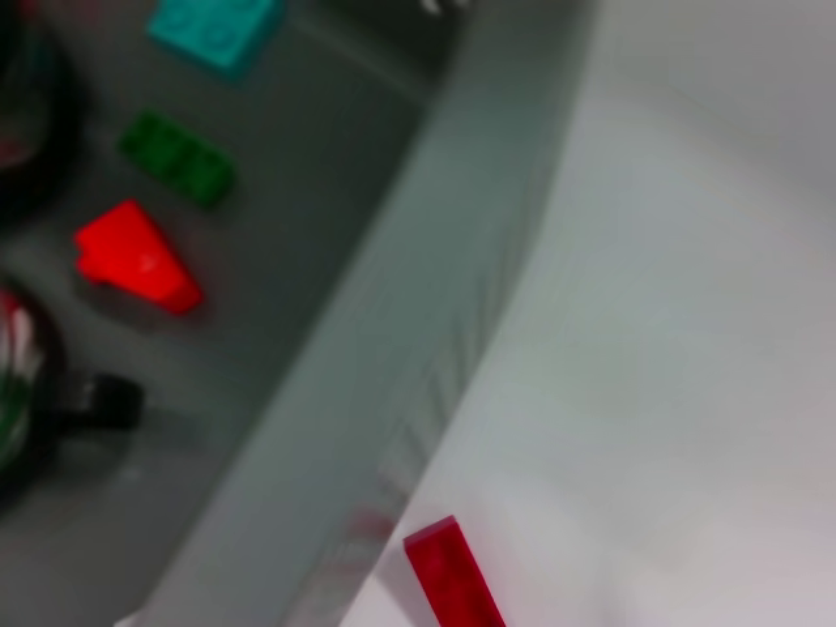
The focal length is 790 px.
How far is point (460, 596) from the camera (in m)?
0.205
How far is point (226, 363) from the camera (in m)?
0.228
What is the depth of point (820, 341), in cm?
22.1
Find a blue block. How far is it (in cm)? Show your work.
Pixel: (222, 33)
Edge pixels: (157, 39), (265, 39)
Size in the image = 265 - 157 = 108 px
True size ~ 3.4 cm
Distance from the camera = focal length * true size / size in the image = 790 * 3.4 / 108 = 24.9 cm
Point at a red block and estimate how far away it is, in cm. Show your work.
Pixel: (439, 554)
Edge pixels: (426, 595), (479, 570)
Size in the image = sqrt((479 - 426)**2 + (595 - 570)**2) = 59 px
True size ~ 1.5 cm
Distance from the camera = focal length * true size / size in the image = 790 * 1.5 / 59 = 20.1 cm
